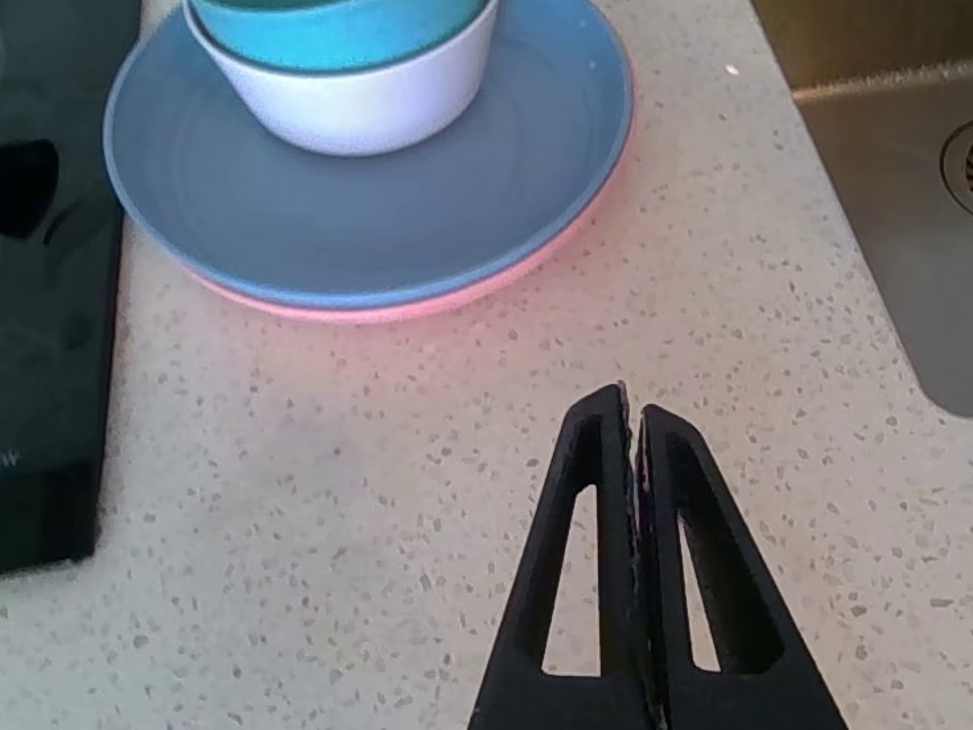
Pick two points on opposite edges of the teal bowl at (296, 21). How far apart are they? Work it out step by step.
Real span ≈ 9.1 cm
Opposite edges: (200, 21), (470, 21)
Span in pixels = 470 - 200 = 270 px
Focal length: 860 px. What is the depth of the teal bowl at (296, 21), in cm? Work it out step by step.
Distance = focal length × real span / span in pixels = 860 × 9.1 / 270 = 29.0 cm
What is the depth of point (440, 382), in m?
0.30
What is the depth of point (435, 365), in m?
0.30
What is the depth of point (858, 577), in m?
0.26
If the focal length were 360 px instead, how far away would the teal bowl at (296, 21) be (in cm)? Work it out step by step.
Distance = focal length × real span / span in pixels = 360 × 9.1 / 270 = 12.1 cm
